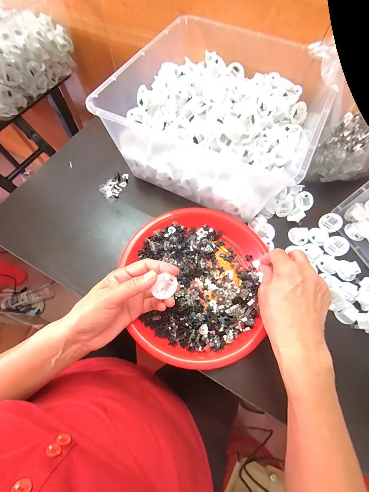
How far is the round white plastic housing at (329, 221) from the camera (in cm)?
37.4
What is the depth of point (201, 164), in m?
0.31
